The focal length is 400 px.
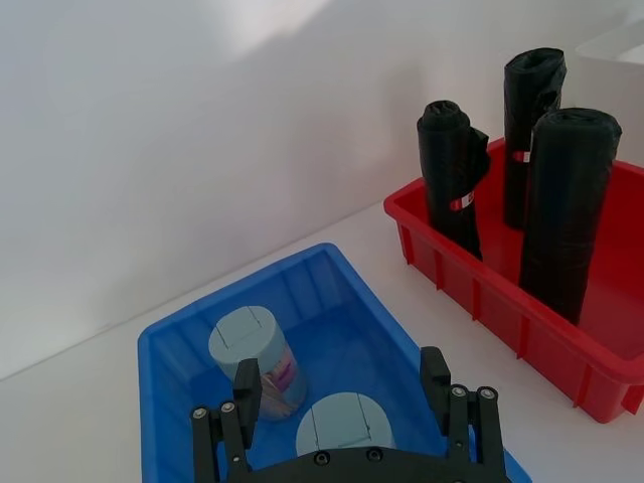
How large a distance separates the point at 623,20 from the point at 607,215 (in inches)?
13.86

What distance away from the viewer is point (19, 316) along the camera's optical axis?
38.5 cm

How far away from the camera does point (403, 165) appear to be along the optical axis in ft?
1.629

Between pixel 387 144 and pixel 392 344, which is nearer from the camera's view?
pixel 392 344

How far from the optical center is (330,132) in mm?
434

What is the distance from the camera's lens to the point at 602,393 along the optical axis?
0.767ft

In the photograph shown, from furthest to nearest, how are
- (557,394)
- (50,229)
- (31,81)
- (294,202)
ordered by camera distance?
(294,202) > (50,229) > (31,81) > (557,394)

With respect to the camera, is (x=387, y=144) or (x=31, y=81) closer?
(x=31, y=81)

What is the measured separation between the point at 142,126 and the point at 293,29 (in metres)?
0.165

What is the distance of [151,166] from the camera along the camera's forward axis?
14.67 inches

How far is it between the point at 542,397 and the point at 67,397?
407 millimetres

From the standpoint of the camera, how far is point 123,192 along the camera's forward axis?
373mm

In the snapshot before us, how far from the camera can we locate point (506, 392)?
0.917 ft

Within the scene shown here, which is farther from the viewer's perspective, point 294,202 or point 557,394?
point 294,202

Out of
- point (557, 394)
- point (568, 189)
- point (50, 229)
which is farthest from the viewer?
point (50, 229)

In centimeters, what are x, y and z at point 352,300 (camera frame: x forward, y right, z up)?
(31.9, 2.3, -5.2)

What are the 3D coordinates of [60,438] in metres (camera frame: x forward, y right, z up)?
(0.337, -0.226, -0.174)

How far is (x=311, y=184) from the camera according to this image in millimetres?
455

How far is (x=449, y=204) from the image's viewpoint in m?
0.310

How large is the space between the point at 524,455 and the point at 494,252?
0.634 ft

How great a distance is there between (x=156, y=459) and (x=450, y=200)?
0.852ft

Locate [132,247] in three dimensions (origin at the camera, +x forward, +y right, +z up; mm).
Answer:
(401, -195, -11)

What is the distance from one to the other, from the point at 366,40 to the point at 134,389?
1.335 ft
